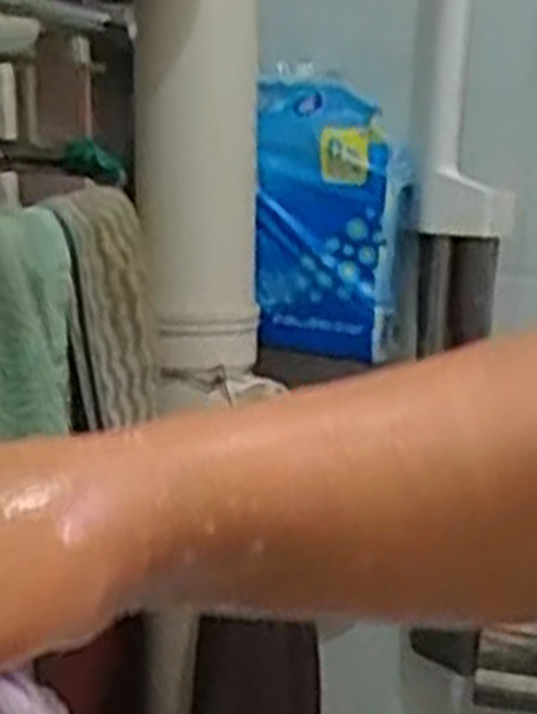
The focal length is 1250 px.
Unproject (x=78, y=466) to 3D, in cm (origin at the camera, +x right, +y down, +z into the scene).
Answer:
(-4.7, 2.8, 31.2)

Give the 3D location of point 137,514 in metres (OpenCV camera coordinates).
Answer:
(-0.032, 0.039, 0.307)

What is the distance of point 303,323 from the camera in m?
1.24

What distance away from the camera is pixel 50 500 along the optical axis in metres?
0.30

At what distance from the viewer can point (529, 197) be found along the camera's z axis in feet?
4.01

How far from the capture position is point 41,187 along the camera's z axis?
105.9 centimetres

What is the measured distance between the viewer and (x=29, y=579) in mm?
283

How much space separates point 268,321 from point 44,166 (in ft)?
0.95

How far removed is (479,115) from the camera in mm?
1176

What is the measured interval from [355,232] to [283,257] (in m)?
0.07

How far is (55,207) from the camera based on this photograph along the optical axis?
34.40 inches

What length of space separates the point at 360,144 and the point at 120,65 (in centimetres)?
25.9

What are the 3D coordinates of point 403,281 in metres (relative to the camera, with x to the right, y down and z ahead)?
(0.132, -0.071, 1.225)

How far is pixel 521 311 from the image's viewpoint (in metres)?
1.25

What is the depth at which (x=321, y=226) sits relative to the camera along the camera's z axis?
3.957 feet
